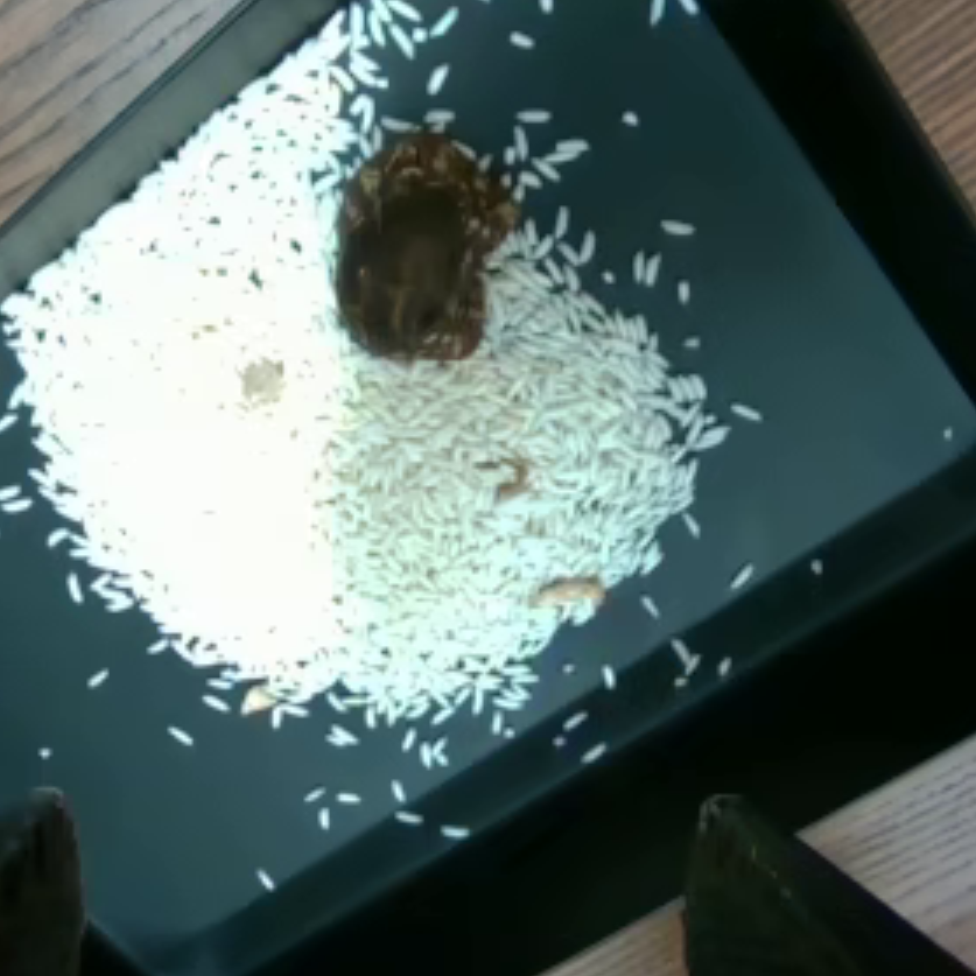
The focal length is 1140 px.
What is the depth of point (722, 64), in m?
0.208
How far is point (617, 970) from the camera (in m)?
0.296
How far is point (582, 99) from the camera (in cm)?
21.1
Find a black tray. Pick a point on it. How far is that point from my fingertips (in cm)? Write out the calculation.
Where the fingertips would meet: at (376, 857), depth: about 9.5 cm
Black tray: at (935, 481), depth: about 23.8 cm
Forward = object depth - fingertip depth = 23.8 - 9.5 = 14.3 cm
Right of the fingertips: about 11.7 cm
Down from the fingertips: about -2.6 cm
Total distance = sqrt(forward^2 + right^2 + down^2) = sqrt(14.3^2 + 11.7^2 + (-2.6)^2) = 18.7 cm
